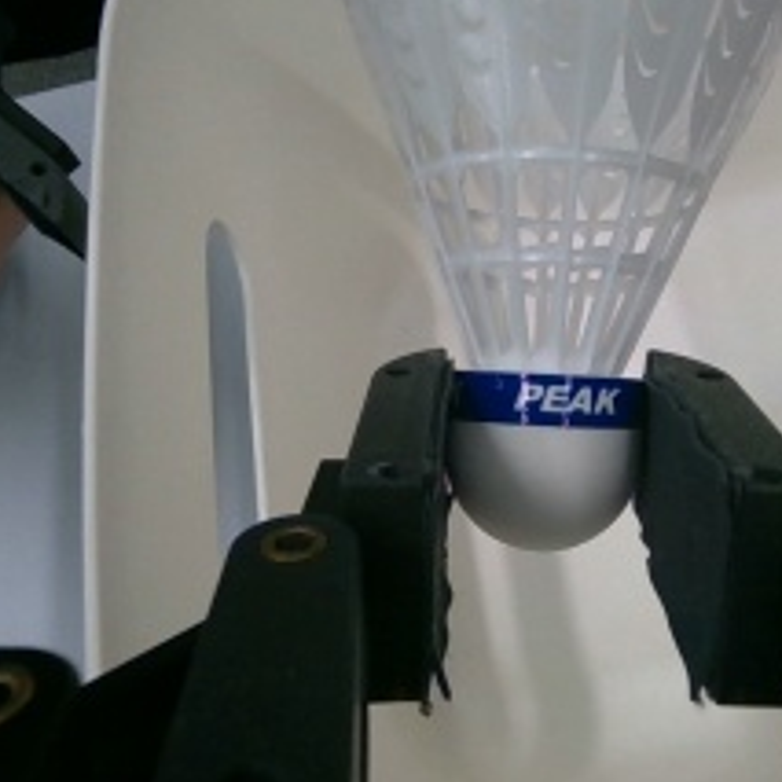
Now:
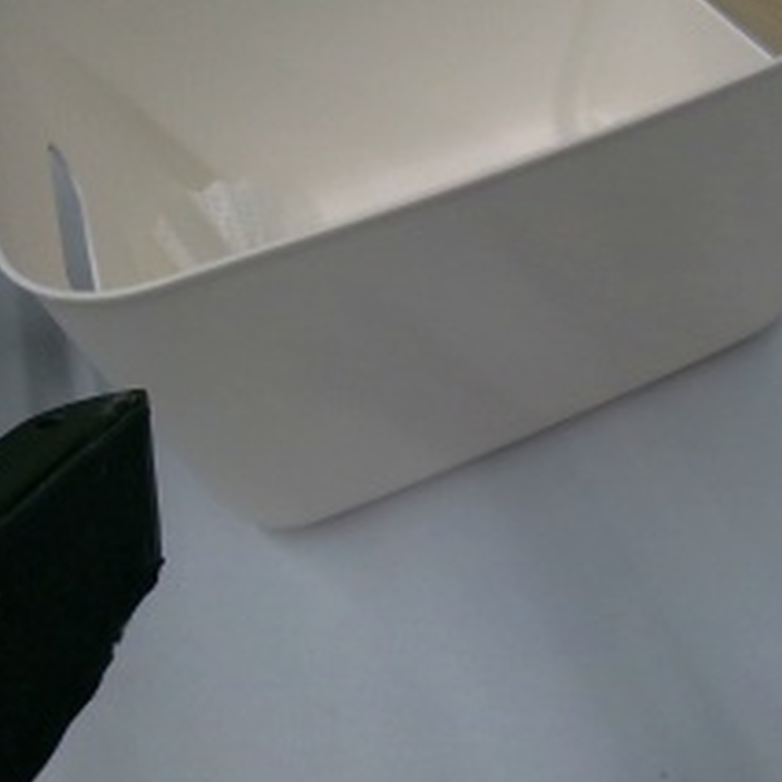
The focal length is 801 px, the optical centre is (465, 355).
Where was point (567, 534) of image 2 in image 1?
out of view
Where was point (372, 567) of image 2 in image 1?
out of view
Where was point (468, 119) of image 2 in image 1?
out of view
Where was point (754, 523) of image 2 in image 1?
out of view
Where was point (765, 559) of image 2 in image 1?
out of view
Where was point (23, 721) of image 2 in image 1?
on the gripper
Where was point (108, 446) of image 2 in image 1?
on the gripper
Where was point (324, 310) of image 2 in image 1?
out of view
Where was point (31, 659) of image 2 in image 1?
on the gripper
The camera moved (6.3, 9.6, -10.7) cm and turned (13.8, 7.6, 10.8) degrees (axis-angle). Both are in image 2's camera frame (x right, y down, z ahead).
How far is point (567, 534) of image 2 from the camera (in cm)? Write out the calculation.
In image 1: out of view, so can't triangulate
Depth by eye ≈ 28.8 cm
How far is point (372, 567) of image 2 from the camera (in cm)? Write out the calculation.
In image 1: out of view, so can't triangulate
Depth by eye ≈ 28.8 cm
